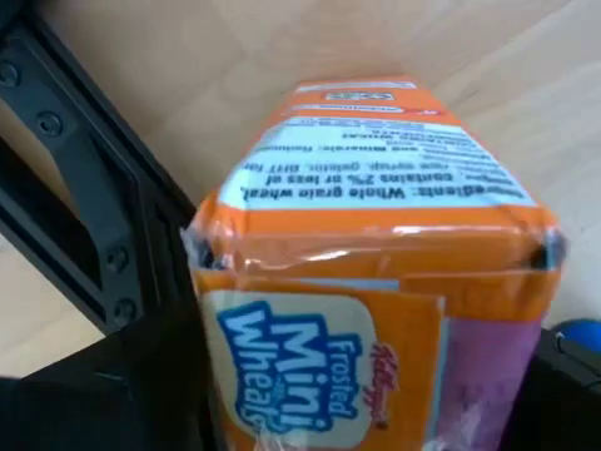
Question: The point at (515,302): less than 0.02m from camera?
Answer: no

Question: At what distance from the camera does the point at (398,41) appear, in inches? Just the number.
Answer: 5.6

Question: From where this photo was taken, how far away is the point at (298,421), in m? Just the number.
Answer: 0.064

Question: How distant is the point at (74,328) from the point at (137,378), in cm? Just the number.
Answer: 19.7

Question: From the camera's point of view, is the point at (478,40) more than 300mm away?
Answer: no

